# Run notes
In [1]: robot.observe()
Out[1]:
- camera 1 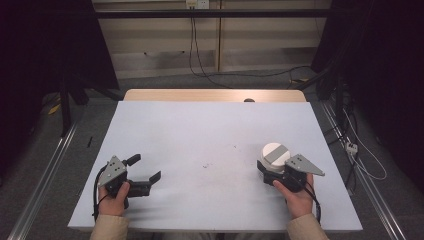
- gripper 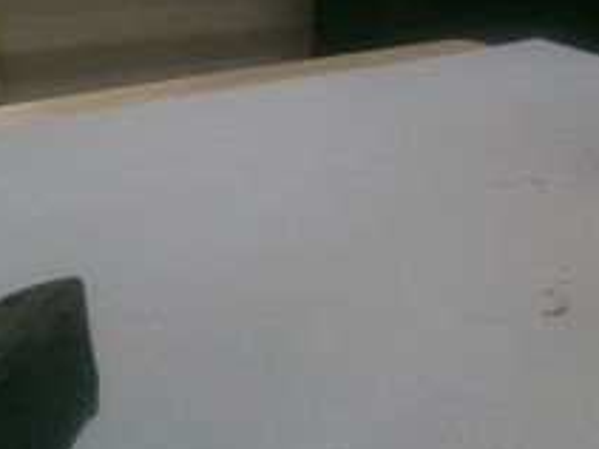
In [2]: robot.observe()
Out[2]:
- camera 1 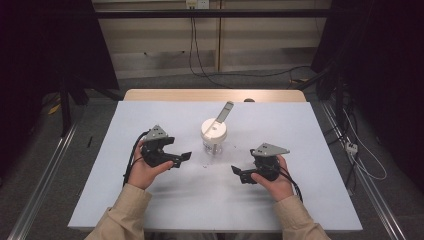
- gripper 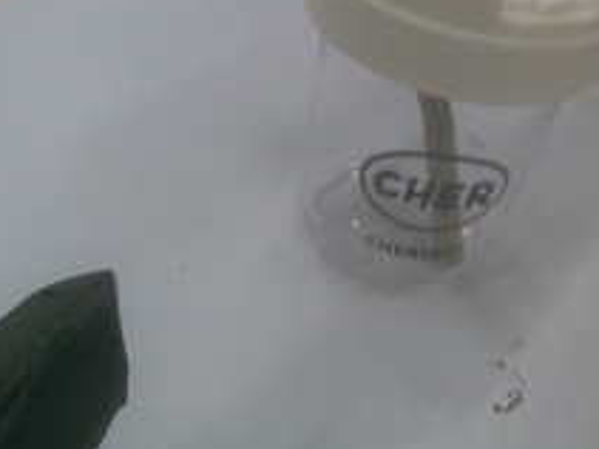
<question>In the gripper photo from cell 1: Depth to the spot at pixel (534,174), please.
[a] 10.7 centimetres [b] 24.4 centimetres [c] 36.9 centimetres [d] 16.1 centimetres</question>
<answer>c</answer>
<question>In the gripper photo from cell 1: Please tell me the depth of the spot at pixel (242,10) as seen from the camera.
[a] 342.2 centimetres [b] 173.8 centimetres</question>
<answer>b</answer>
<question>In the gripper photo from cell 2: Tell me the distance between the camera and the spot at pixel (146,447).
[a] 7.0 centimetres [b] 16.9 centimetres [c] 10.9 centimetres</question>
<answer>b</answer>
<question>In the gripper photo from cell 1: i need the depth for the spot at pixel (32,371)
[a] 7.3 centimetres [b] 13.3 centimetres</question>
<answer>a</answer>
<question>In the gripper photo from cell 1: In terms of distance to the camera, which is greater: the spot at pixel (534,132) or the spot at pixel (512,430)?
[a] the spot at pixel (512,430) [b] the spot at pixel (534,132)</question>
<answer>b</answer>
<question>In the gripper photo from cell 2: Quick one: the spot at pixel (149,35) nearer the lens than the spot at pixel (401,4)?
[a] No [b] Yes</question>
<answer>a</answer>
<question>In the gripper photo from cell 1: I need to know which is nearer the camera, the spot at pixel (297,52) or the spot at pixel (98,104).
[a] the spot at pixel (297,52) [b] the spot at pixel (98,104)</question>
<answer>b</answer>
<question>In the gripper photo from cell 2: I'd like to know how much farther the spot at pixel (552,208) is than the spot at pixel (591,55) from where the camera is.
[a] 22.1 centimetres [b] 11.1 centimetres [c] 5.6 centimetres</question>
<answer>b</answer>
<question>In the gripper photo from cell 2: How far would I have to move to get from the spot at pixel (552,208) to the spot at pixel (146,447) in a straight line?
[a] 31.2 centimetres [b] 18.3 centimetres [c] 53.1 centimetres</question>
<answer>b</answer>
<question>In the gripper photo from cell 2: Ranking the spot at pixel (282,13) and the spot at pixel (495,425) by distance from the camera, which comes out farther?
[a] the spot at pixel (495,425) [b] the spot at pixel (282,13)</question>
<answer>b</answer>
